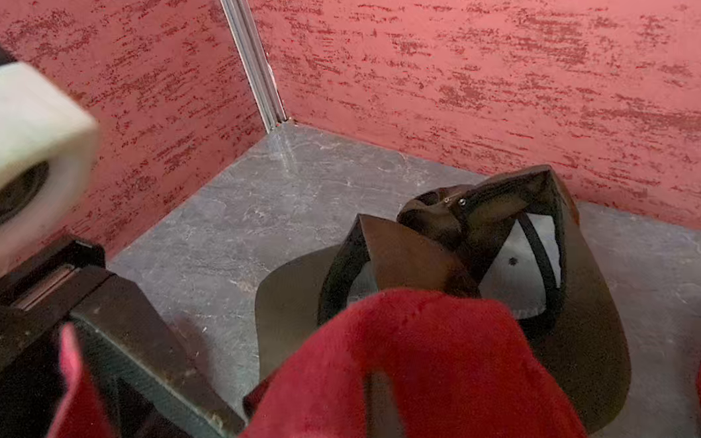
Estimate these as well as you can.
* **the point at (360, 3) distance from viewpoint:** 596 millimeters
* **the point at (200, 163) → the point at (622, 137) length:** 680 millimeters
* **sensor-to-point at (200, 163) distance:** 833 millimeters
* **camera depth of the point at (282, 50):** 780 millimeters
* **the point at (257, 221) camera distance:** 675 millimeters
